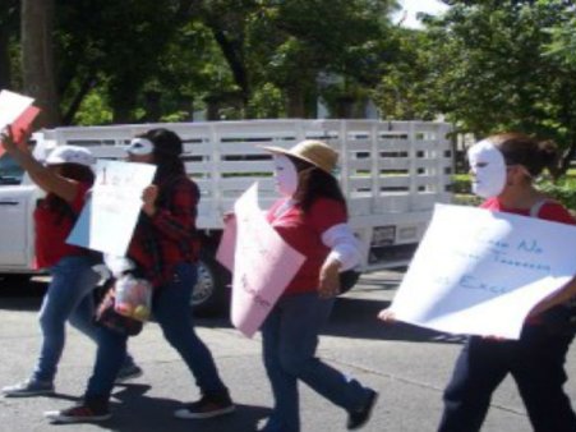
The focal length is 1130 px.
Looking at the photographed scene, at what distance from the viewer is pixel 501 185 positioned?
4292 mm

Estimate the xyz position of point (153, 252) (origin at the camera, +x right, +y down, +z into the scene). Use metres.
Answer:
(-0.69, 0.19, 5.84)

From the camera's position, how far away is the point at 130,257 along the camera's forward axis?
5.82m

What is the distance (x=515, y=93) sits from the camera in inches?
900

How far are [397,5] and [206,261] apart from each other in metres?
31.7

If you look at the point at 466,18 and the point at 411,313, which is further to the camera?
the point at 466,18

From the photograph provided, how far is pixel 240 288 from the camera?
5.17m

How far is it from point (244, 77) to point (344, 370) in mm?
22843

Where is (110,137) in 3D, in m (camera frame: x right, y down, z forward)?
(-1.54, -0.68, 9.82)

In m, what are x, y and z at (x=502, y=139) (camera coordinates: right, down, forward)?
(0.83, -0.29, 4.35)

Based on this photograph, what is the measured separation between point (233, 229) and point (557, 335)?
6.06 ft

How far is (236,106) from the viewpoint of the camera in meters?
25.4

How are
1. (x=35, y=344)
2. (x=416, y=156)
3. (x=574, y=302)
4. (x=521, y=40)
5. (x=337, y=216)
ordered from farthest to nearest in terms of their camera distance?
(x=521, y=40), (x=416, y=156), (x=35, y=344), (x=337, y=216), (x=574, y=302)

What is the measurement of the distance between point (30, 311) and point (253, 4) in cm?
1771

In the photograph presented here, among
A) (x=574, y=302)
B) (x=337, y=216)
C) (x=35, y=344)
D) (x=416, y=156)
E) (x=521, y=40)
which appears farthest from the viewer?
(x=521, y=40)

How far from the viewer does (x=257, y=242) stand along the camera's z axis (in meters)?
5.10

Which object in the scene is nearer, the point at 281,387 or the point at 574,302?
the point at 574,302

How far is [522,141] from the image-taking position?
171 inches

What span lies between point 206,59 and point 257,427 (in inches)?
1061

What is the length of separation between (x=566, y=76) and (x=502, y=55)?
1.54 m

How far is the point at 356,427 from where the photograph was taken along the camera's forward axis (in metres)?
5.41

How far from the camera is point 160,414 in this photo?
6274mm

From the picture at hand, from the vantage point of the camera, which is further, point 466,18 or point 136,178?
point 466,18
